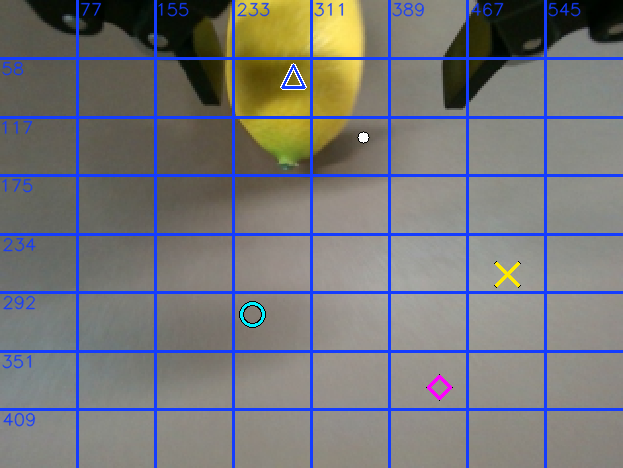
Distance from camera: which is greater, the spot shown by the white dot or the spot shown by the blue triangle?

spot shown by the white dot

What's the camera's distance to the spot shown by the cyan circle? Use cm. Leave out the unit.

18.7

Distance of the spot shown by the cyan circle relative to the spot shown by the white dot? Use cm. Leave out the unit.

11.1

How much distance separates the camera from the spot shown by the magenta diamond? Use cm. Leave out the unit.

19.0

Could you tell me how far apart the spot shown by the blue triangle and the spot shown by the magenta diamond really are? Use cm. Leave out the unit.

16.3

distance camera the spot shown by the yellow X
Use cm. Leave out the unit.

20.3

